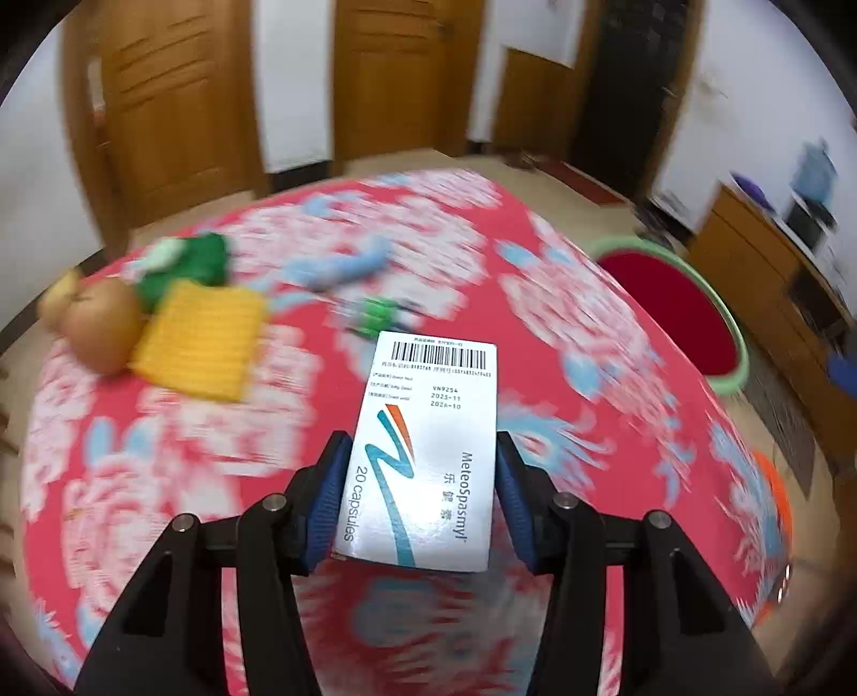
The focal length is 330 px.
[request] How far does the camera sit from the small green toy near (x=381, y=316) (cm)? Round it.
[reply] 19 centimetres
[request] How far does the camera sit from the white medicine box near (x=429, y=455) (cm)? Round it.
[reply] 10 centimetres
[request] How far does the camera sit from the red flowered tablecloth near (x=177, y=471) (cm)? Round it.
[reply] 13 centimetres
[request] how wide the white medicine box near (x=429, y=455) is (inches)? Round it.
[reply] 2 inches
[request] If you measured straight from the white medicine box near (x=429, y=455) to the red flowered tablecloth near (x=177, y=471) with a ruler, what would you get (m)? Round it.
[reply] 0.14 metres
